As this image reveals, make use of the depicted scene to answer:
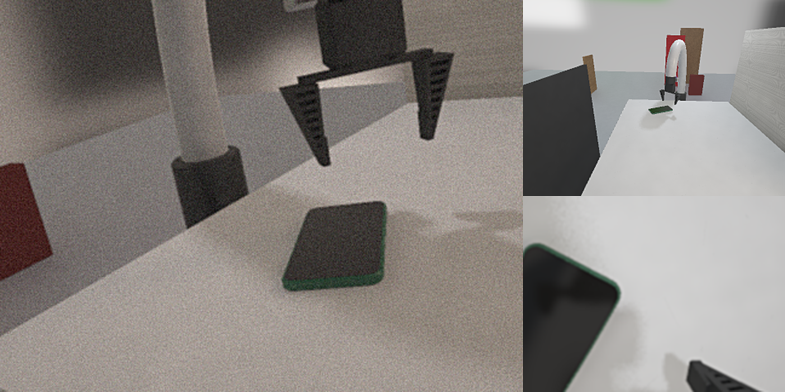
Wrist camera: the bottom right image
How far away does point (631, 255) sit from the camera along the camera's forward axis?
0.175 meters

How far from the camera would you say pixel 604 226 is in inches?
6.56

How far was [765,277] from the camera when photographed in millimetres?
204

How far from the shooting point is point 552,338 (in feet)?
0.549

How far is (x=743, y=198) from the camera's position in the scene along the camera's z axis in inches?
7.28

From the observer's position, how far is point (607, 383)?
19.3 cm
